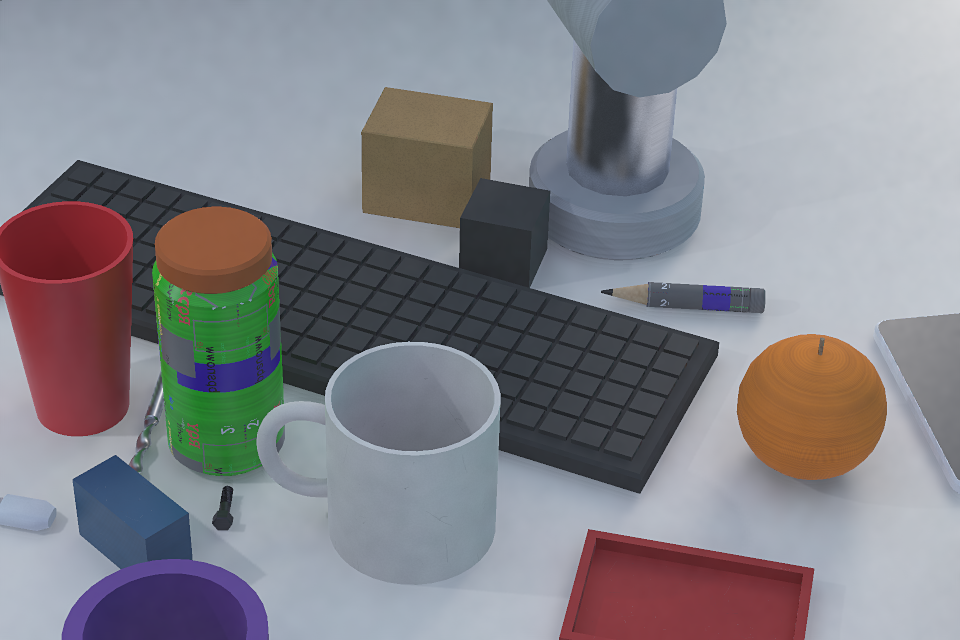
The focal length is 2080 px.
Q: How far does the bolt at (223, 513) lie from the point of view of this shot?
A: 42.7 inches
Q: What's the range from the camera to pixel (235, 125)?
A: 54.9 inches
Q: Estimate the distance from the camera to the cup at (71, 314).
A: 42.6 inches
